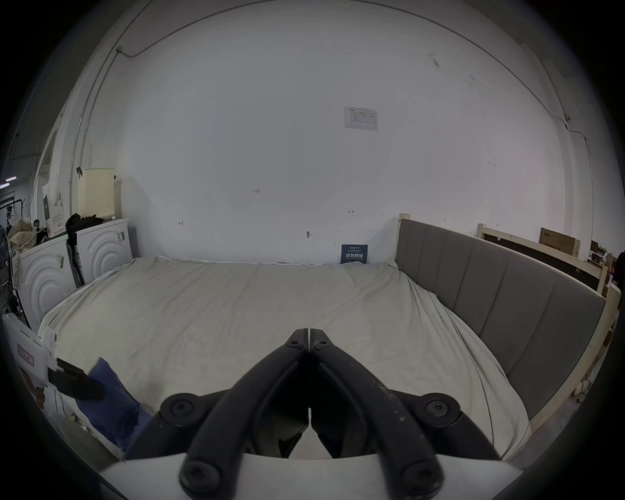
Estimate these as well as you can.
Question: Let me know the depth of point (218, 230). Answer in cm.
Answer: 119.9

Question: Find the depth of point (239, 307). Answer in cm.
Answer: 63.9

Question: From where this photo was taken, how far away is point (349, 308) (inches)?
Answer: 25.5

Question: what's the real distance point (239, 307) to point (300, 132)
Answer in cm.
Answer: 106.3

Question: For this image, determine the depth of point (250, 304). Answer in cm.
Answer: 66.9

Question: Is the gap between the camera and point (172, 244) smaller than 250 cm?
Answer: Yes

